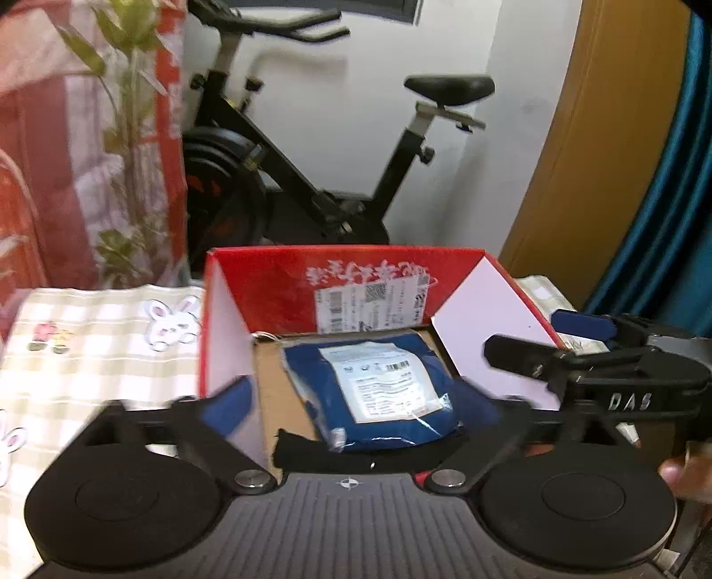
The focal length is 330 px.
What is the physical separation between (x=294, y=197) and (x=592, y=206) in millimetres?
818

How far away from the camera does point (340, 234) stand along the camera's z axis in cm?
82.6

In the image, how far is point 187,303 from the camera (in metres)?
0.406

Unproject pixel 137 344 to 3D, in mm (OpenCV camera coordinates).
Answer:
(-255, 51, 337)

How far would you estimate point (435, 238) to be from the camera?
1360 millimetres

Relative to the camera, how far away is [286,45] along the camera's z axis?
2.879 feet

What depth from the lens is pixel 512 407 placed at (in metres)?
0.091

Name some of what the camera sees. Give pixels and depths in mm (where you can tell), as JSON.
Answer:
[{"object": "red-and-white curtain", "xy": [49, 156]}, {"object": "open red box", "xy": [343, 272], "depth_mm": 337}]

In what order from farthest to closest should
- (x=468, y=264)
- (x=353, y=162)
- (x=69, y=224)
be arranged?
(x=353, y=162) → (x=69, y=224) → (x=468, y=264)

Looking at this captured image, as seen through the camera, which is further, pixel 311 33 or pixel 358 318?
pixel 311 33

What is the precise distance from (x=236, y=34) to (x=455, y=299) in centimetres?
87.3

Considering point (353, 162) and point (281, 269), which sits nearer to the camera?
point (281, 269)

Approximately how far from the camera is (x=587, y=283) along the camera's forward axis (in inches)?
28.51

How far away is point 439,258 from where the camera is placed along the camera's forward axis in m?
0.359

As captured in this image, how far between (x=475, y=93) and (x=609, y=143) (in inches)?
13.88

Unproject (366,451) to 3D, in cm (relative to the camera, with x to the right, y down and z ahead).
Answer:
(1.4, 12.7, 26.2)

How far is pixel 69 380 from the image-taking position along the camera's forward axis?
272 millimetres

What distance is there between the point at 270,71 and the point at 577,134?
38.54 inches
